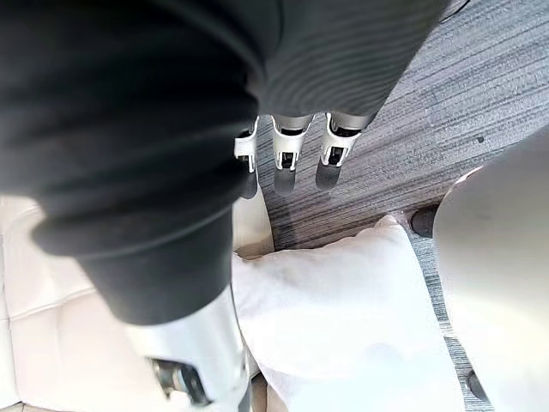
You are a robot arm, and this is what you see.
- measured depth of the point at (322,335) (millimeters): 376
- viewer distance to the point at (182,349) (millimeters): 68
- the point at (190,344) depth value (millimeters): 68
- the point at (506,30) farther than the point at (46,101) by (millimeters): 416
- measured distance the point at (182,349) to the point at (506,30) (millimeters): 708
